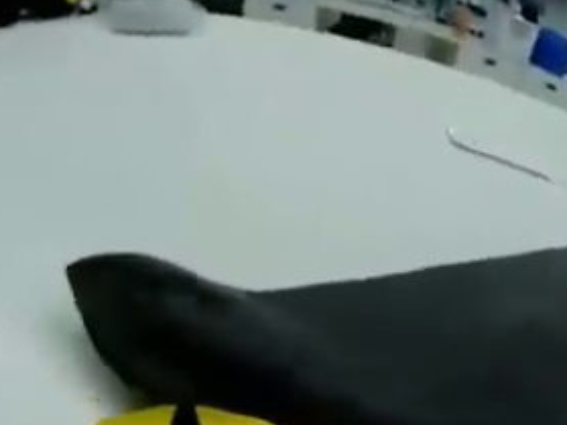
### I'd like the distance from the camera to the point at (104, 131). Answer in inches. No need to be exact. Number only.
13

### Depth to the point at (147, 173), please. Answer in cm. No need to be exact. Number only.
28

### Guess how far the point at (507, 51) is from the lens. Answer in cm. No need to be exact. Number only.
224

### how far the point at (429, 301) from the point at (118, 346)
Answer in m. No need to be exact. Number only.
0.15

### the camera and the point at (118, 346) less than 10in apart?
yes

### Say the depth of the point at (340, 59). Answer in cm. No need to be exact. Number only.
75

